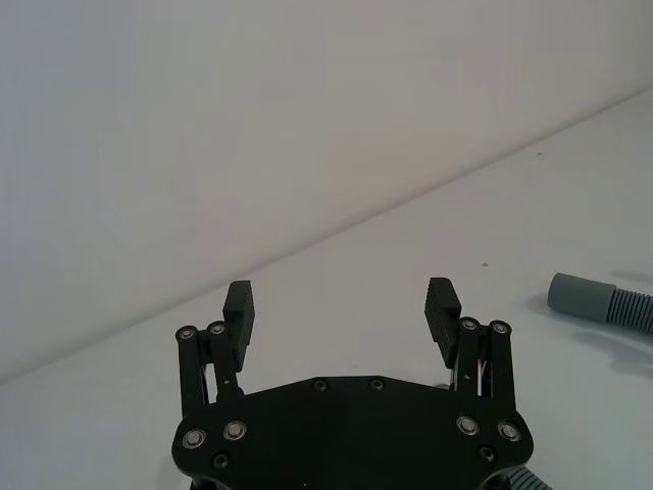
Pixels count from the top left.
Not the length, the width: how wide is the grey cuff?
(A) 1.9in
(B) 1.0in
B
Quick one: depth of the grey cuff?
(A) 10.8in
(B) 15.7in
A
